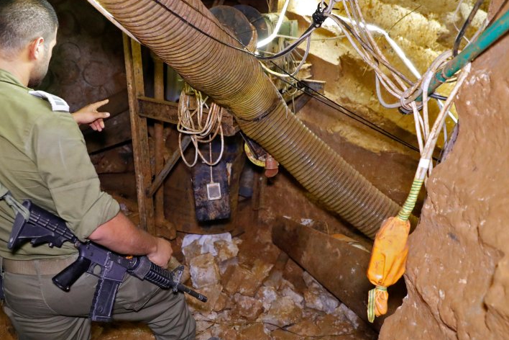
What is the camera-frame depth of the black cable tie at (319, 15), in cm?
201.9
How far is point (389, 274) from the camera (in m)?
1.25
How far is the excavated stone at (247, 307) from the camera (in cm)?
391.2
